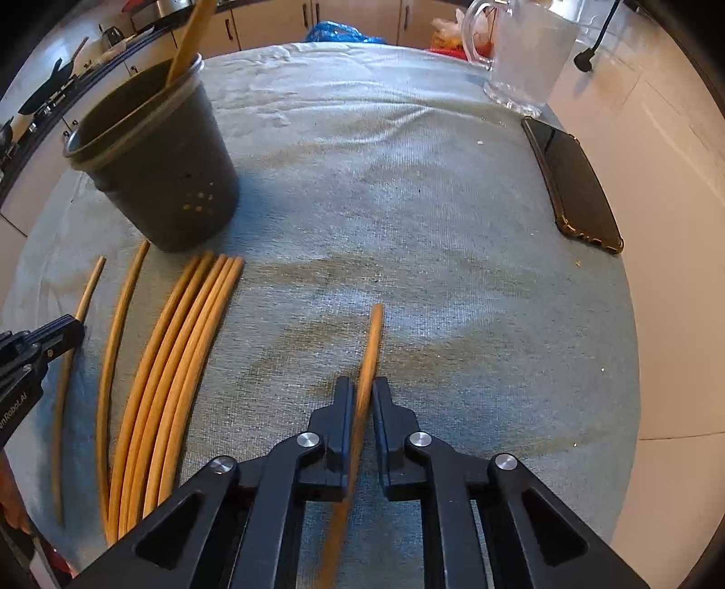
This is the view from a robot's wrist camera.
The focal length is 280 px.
The distance between the camera and the point at (408,508) comes out to 4.3 inches.
The distance between the camera and the holder @ (163,172) comes out to 3.7 inches.
The distance between the camera and the point at (542,445) comes out to 4.6 inches.
The distance between the camera and the phone @ (571,181) comes out to 6.8 inches.
The distance between the camera and the point at (136,331) comes out to 5.2 inches.
The distance between the camera and the point at (386,186) comes out to 6.5 inches.
In this image, the depth of the point at (254,186) is roughly 6.5 inches.
